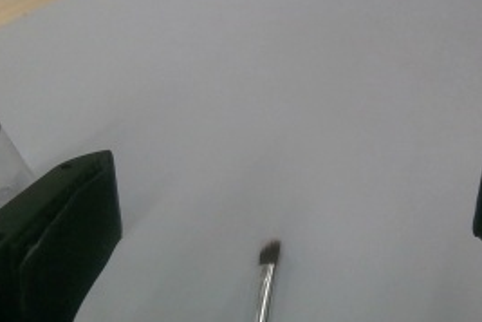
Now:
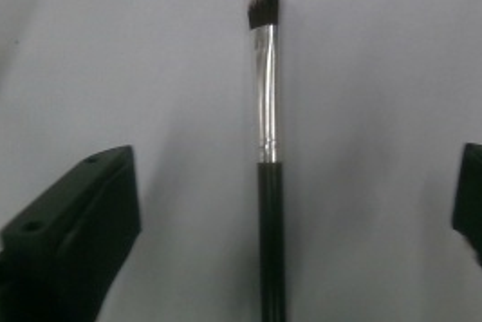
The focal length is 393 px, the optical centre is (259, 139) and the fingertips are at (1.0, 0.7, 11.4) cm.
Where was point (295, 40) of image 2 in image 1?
[286, 277]
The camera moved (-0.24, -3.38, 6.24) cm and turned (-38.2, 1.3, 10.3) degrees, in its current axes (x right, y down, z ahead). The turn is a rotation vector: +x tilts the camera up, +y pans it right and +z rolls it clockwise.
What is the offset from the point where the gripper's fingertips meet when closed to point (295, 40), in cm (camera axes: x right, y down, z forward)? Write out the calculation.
Match in image 1: (286, 277)
Lens distortion: small
Without the rotation = (286, 277) rotated by (38.2, -1.3, -10.3) degrees = (277, 0)
Parallax in y = 0 − 40 = -40 px
Pixels from centre = 0 − 139 = -139 px
Depth = (focal length × move down − pixels from centre × move ahead) / parallax = (393 × (-3.38) − (-139) × 6.24) / (-40) = (-1328.34 − (-867.36)) / (-40) = -460.98 / (-40) = 11.5 cm
Right of the camera = (x − centre x) × depth / focal length = (295 − 259) × 11.5 / 393 = 1.1 cm
Down from the camera = (y − centre y) × depth / focal length = (40 − 139) × 11.5 / 393 = -2.9 cm
From the fingertips = (right, down, depth) − fingertips = (1.1, -2.9, 11.5) − (1.0, 0.7, 11.4) = (0.1, -3.6, 0.1) cm
Between the fingers? no
